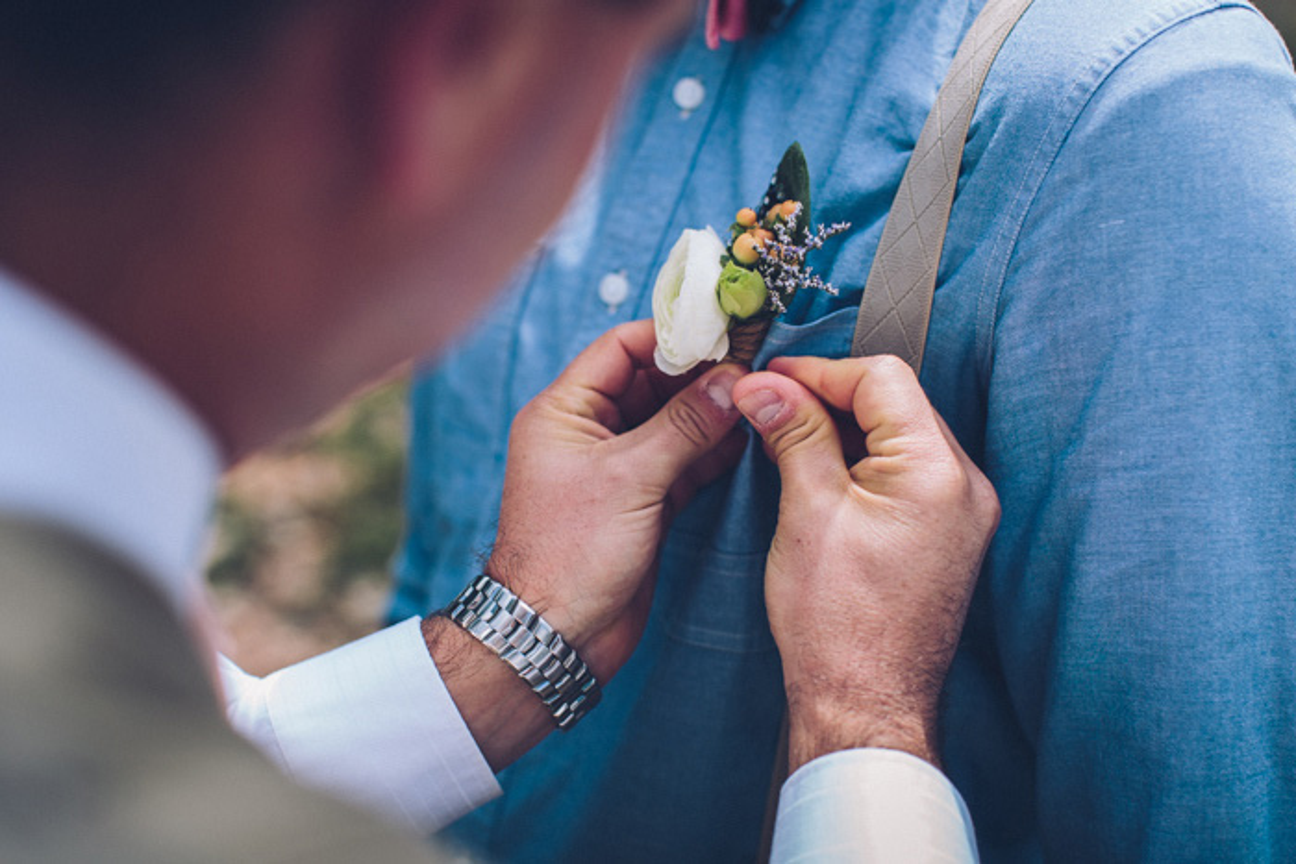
real length of the silver wristwatch ... 2.8in.
the silver wristwatch aperture needed ... 0.9in.
the silver wristwatch depth (from camera) ... 19.3in.
